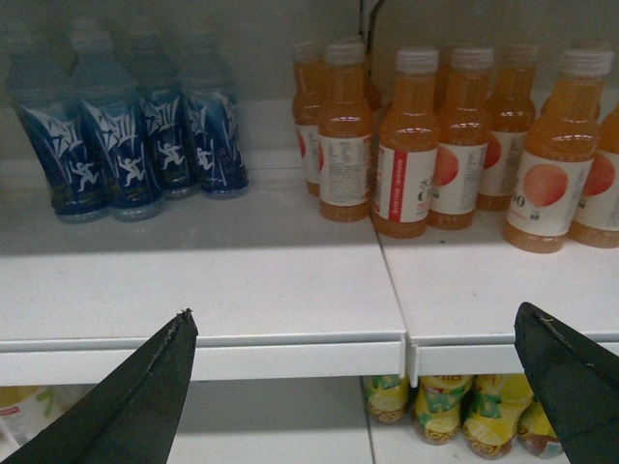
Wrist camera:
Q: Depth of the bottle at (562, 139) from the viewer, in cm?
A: It's 36.5 cm away.
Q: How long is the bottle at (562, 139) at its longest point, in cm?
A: Maybe 19.8 cm.
